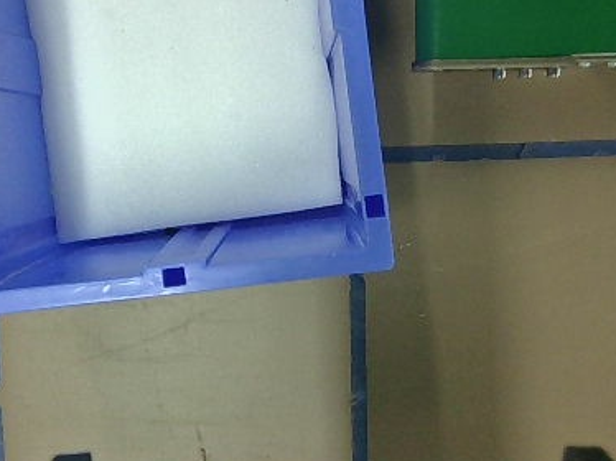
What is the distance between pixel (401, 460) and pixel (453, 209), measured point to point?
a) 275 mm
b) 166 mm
b
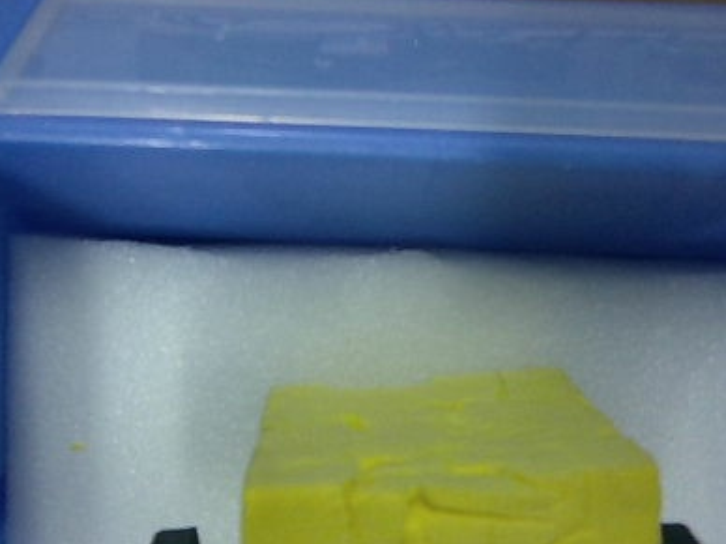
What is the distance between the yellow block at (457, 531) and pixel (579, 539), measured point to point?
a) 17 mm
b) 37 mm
a
